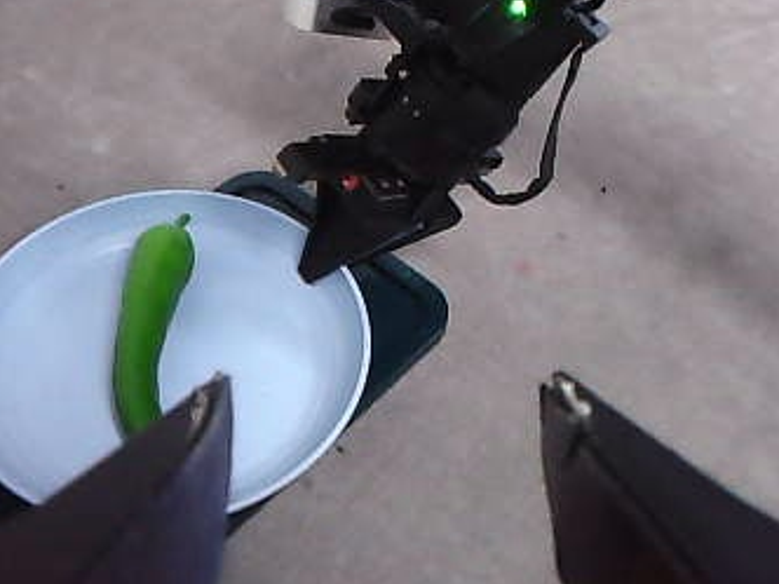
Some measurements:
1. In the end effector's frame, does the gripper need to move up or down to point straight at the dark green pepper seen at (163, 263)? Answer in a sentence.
Move down.
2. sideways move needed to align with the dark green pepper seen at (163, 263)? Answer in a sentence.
That's 0.118 m to the left.
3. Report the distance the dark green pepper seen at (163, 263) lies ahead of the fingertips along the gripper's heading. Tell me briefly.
Looks like 0.392 m.
